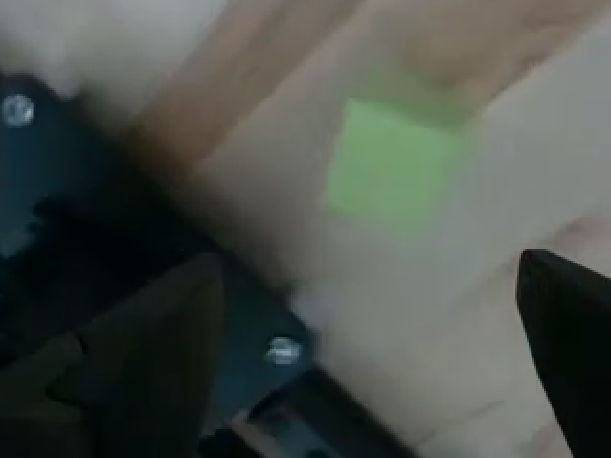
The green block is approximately 30 mm in width.
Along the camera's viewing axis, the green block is 154 mm out.
